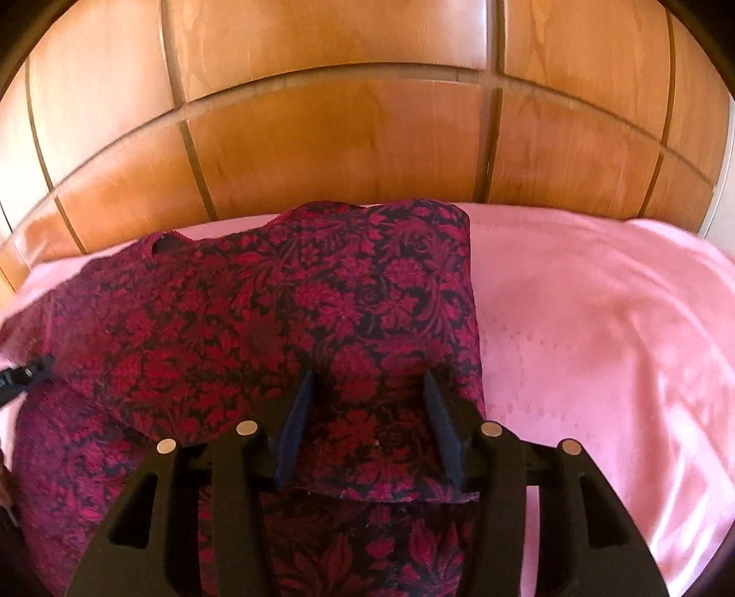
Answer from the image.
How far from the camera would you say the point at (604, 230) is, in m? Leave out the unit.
0.294
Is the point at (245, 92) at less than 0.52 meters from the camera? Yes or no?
Yes
